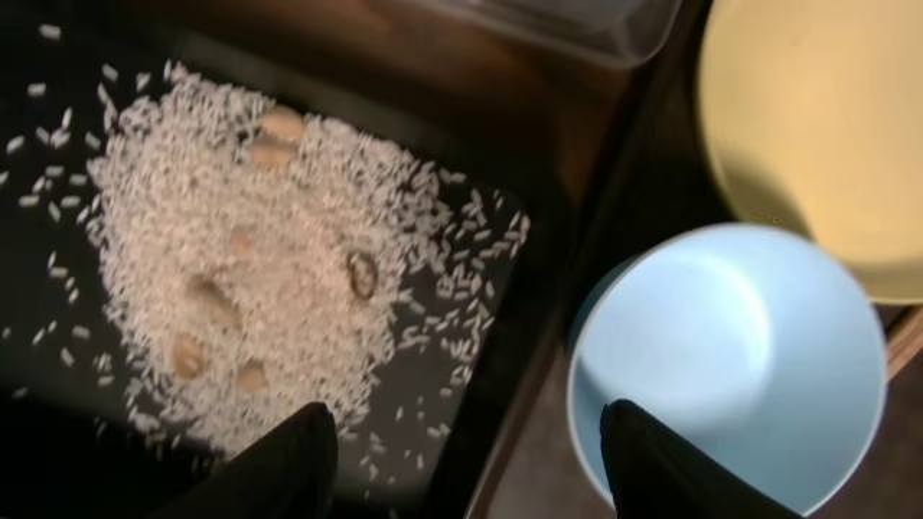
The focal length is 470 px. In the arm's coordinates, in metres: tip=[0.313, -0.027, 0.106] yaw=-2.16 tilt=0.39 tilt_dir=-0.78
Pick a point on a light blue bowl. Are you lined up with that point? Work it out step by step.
Light blue bowl: at (729, 336)
Going straight down, the gripper lands at: (442, 317)
Gap right in the image ≈ 0.132 m
Gap up in the image ≈ -0.008 m
Image right, in the arm's axes = (cos(yaw), sin(yaw)) = (cos(-2.16), sin(-2.16)) = (-0.556, -0.831)
Image up, in the arm's axes = (-sin(yaw), cos(yaw)) = (0.831, -0.556)
Move = gap right * image right + gap up * image up = 0.132 * (-0.556, -0.831) + (-0.008) * (0.831, -0.556) = (-0.080, -0.105) m
Goal = tip + move = (0.313, -0.027) + (-0.080, -0.105) = (0.233, -0.132) m
Distance to move = sqrt((-0.080)^2 + (-0.105)^2) = 0.132 m
Lined up (within 0.02 m)? 0.132 >= 0.02, so no
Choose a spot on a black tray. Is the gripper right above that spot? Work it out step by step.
Black tray: at (104, 476)
Going straight down, the gripper lands at: (442, 317)
Gap right in the image ≈ -0.142 m
Gap up in the image ≈ -0.065 m
Image right, in the arm's axes = (cos(yaw), sin(yaw)) = (cos(-2.16), sin(-2.16)) = (-0.556, -0.831)
Image up, in the arm's axes = (-sin(yaw), cos(yaw)) = (0.831, -0.556)
Move = gap right * image right + gap up * image up = -0.142 * (-0.556, -0.831) + (-0.065) * (0.831, -0.556) = (0.025, 0.154) m
Goal = tip + move = (0.313, -0.027) + (0.025, 0.154) = (0.338, 0.127) m
Distance to move = sqrt(0.025^2 + 0.154^2) = 0.156 m
Lined up (within 0.02 m)? 0.156 >= 0.02, so no
